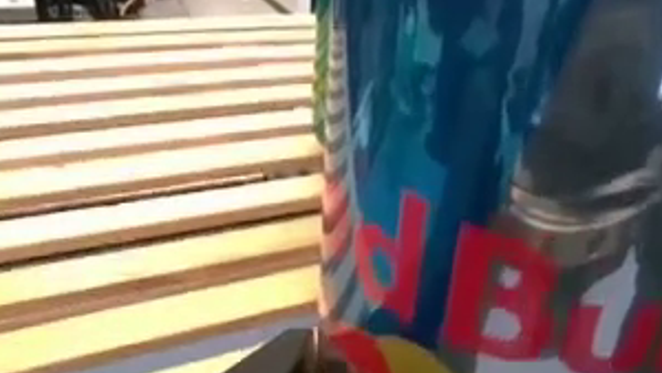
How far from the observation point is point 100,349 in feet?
0.57

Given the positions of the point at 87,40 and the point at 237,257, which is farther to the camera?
the point at 87,40

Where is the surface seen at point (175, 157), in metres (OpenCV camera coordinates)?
(-0.053, -0.009, 0.265)

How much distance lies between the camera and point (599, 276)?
2.59 inches

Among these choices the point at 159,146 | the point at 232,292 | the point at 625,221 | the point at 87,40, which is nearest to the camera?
the point at 625,221

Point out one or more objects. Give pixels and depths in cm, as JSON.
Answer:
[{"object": "slim blue-and-silver can", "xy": [490, 204], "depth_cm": 6.6}]

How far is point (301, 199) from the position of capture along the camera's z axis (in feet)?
0.80

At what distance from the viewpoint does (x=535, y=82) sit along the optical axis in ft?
0.20

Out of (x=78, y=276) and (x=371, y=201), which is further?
(x=78, y=276)

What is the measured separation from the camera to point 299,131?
293 millimetres

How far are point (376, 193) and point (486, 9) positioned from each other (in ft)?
0.07

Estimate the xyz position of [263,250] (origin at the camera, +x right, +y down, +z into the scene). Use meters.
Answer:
(-0.019, 0.019, 0.215)

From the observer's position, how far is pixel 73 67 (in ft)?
1.10

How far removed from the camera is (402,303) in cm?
7.5

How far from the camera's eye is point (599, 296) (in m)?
0.07

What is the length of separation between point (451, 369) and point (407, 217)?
0.057 feet

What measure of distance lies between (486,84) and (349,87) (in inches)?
0.64

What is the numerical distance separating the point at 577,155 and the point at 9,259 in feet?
0.62
